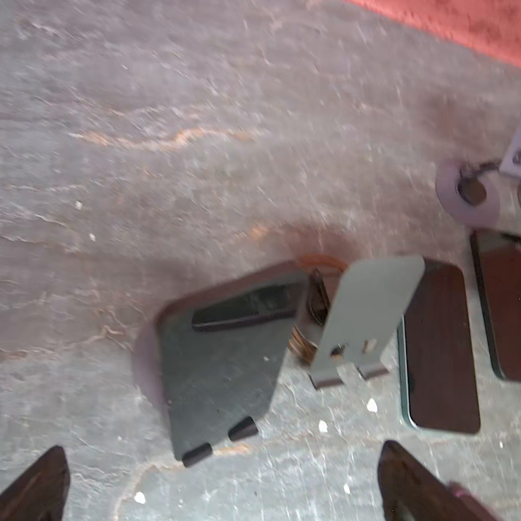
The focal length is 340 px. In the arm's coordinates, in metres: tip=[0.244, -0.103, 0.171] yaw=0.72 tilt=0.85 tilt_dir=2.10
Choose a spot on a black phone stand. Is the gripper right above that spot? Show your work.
Black phone stand: pixel (225, 367)
Spot straight below the gripper: (179, 435)
Gap right in the image ~ 0.017 m
Gap up in the image ~ 0.032 m
Image right, in the arm's axes = (cos(yaw), sin(yaw)) = (cos(0.72), sin(0.72)) = (0.752, 0.659)
Image up, in the arm's axes = (-sin(yaw), cos(yaw)) = (-0.659, 0.752)
Move = gap right * image right + gap up * image up = 0.017 * (0.752, 0.659) + 0.032 * (-0.659, 0.752) = (-0.008, 0.035) m
Target = tip + move = (0.244, -0.103) + (-0.008, 0.035) = (0.236, -0.068) m
Length of the move = sqrt((-0.008)**2 + 0.035**2) = 0.036 m
Lined up (within 0.02 m)? 0.036 >= 0.02, so no
